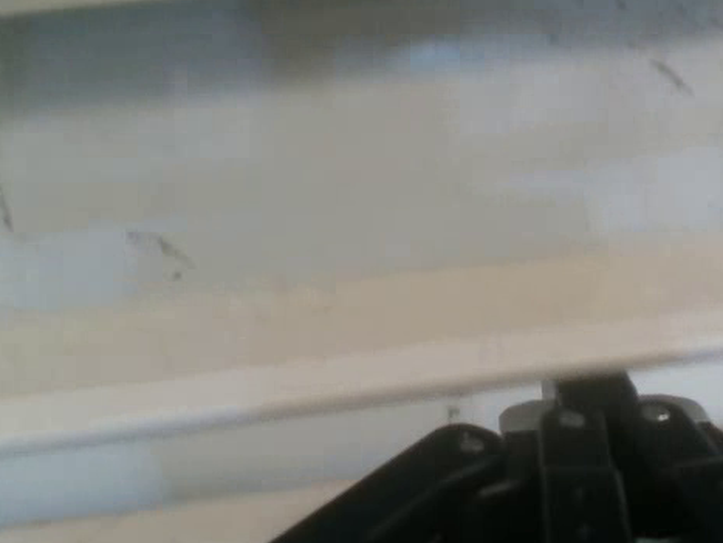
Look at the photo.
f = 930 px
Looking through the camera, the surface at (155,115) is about 15 in away.
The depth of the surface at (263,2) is 15 in.
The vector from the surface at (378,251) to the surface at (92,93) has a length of 5 in.
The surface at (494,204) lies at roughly 14 in from the camera.
